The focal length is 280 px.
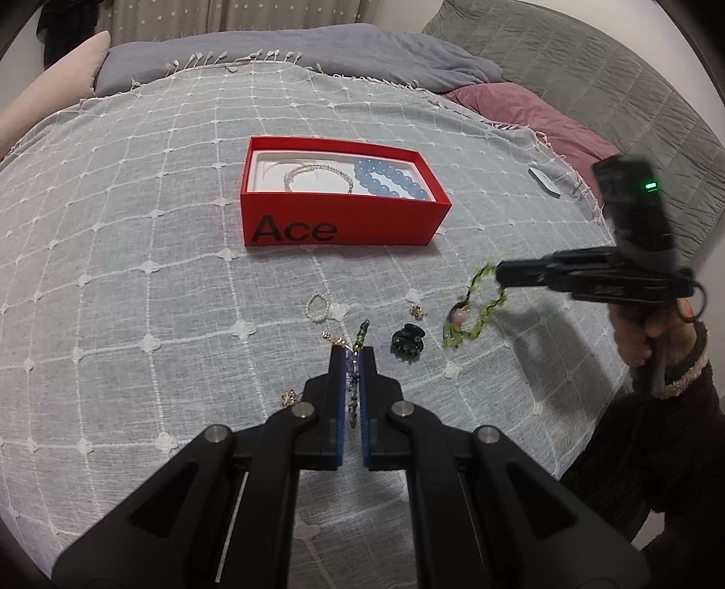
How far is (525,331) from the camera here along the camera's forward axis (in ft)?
0.781

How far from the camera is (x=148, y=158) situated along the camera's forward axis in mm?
267

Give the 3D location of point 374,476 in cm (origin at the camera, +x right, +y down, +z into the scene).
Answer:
(1.5, 11.9, 14.3)

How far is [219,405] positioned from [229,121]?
39.9 centimetres

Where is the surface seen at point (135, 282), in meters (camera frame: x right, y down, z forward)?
(-0.175, -0.003, 0.178)

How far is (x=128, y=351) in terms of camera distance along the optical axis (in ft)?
0.485

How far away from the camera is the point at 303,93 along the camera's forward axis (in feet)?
1.591

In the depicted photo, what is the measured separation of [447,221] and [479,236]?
4.5 cm

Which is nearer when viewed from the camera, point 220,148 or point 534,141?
point 220,148

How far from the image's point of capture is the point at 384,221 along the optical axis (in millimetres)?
234

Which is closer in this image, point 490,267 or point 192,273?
point 192,273

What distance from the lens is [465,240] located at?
294 millimetres

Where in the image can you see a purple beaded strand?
[353,384]

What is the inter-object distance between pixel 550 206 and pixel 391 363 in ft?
1.652

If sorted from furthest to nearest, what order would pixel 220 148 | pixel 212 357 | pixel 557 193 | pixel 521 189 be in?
pixel 557 193 > pixel 521 189 > pixel 220 148 > pixel 212 357

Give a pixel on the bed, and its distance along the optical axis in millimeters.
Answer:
[136,272], 182 millimeters

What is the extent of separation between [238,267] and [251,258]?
1.5 centimetres

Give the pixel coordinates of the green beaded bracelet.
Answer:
(476, 304)

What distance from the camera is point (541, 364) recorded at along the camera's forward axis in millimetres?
219

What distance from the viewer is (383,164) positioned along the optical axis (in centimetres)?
26.8

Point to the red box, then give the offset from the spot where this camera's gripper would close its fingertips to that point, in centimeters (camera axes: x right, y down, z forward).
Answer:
(340, 222), offset (-0.8, -8.7, 9.5)
